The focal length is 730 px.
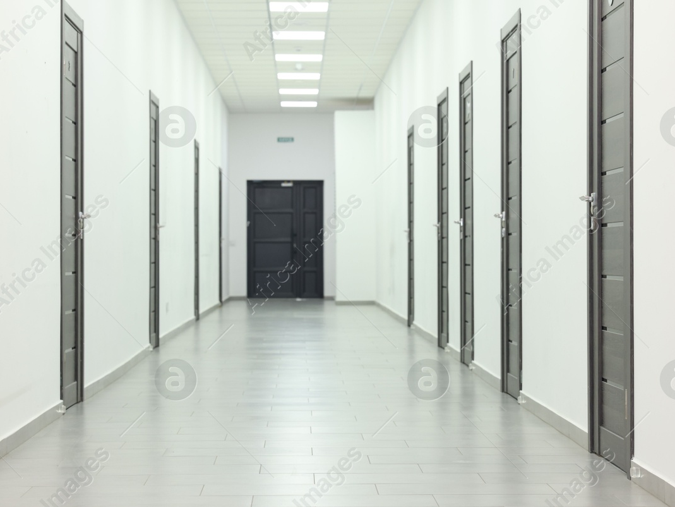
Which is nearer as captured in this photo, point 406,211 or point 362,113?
point 406,211

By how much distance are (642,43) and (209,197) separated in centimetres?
955

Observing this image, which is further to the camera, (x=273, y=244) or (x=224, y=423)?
(x=273, y=244)

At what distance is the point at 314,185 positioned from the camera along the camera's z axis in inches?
609

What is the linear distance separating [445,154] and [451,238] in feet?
2.97

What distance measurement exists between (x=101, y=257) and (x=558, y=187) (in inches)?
128

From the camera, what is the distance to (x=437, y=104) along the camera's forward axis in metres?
7.74

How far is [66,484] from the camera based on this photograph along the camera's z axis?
299 cm

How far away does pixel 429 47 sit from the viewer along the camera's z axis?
26.9 feet

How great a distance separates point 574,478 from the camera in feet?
10.4

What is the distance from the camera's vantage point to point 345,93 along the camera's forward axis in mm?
13436

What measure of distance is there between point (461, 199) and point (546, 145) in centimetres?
237

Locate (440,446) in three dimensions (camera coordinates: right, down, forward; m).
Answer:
(0.52, 0.97, 3.69)

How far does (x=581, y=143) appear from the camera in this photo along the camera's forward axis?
3.72 meters

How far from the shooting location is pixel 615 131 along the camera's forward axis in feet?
11.1

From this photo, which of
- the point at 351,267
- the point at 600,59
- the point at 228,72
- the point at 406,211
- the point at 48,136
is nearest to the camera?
the point at 600,59

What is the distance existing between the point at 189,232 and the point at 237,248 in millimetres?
5257

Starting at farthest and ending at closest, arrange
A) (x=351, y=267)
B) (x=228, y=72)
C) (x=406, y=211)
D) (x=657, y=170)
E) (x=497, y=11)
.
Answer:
(x=351, y=267), (x=228, y=72), (x=406, y=211), (x=497, y=11), (x=657, y=170)

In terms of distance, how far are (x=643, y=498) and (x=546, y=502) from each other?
40 centimetres

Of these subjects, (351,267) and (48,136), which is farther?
(351,267)

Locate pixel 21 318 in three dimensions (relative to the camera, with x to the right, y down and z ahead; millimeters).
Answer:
(-1647, 337, 3719)

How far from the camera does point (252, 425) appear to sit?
411 cm

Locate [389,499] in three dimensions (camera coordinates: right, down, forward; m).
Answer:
(0.20, 0.96, 2.86)
